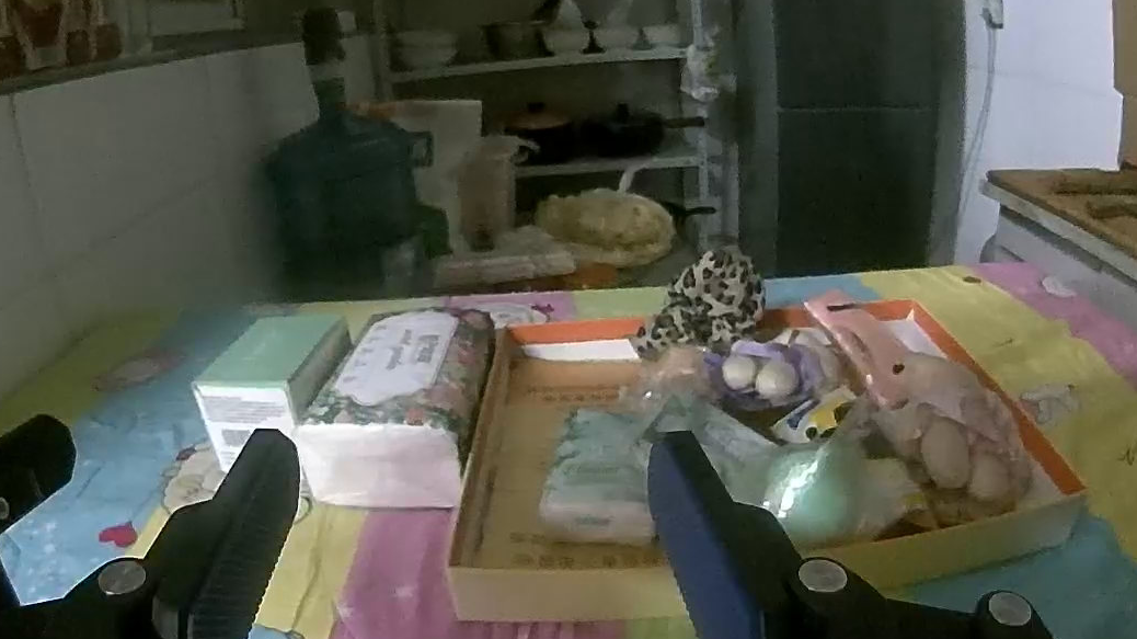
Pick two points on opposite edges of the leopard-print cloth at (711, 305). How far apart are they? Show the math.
Physical span ≈ 6.6 cm
Edge pixels: (673, 344), (753, 264)
Span in the image = √((753 − 673)² + (344 − 264)²) = 113 px
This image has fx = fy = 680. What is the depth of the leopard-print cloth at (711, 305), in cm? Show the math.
Distance from the camera = focal length × physical span ÷ span in the image = 680 × 6.6 ÷ 113 = 39.7 cm
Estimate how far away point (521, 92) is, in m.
2.237
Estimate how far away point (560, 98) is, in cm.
224.8
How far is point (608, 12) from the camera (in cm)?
214.6
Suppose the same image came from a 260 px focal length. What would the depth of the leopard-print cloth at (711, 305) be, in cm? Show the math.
Distance from the camera = focal length × physical span ÷ span in the image = 260 × 6.6 ÷ 113 = 15.2 cm
